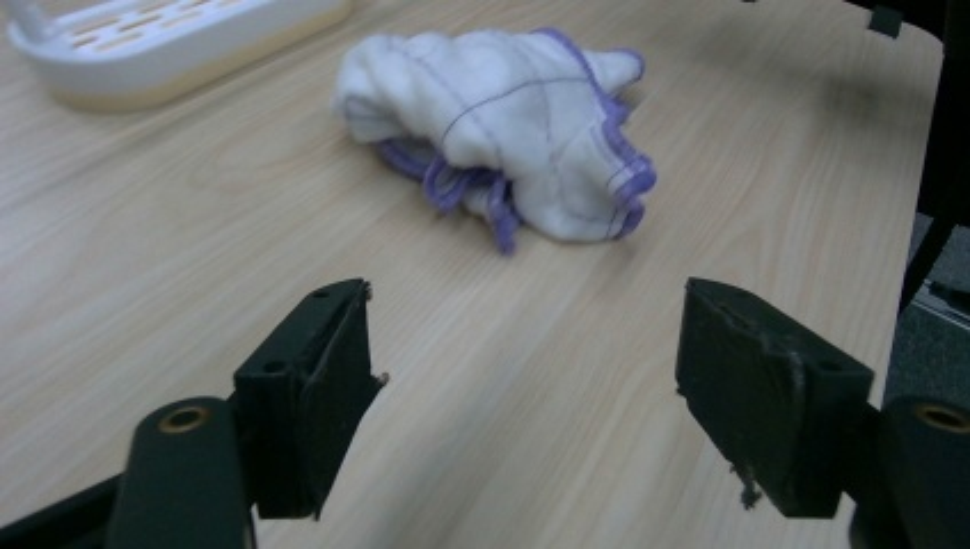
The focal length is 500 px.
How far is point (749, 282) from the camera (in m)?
0.200
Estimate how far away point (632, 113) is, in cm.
26.3
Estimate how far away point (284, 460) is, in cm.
6.9
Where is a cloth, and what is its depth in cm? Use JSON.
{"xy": [504, 126], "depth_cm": 17.1}
